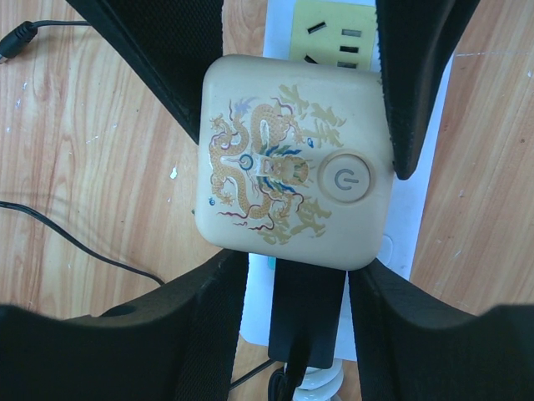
Is the white power strip at pixel (401, 230) closest to the right or left edge of the photo?

right

Poking the white power strip at pixel (401, 230) so it drifts toward the black plug at pixel (16, 41): right or left side, as the camera sees it?

right

Using the usual image convention with the origin at the top-left corner, which has a greater row index: the white power strip at pixel (401, 230) or the black plug at pixel (16, 41)?

the white power strip

